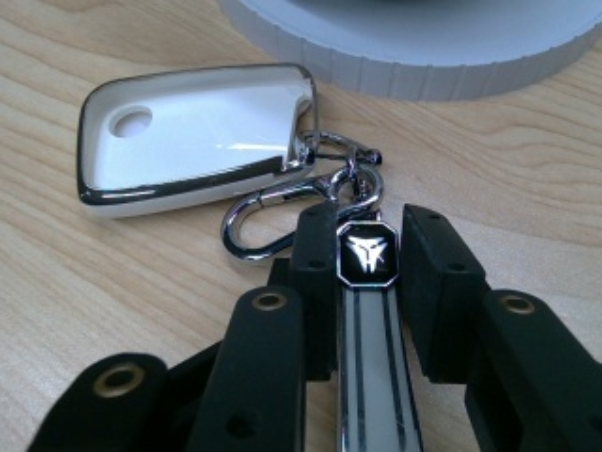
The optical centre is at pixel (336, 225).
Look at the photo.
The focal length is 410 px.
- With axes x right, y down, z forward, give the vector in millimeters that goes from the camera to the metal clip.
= [-22, 0, 117]
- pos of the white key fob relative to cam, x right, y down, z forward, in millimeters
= [-41, -25, 116]
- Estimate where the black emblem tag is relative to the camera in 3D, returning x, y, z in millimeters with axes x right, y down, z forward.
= [7, 7, 96]
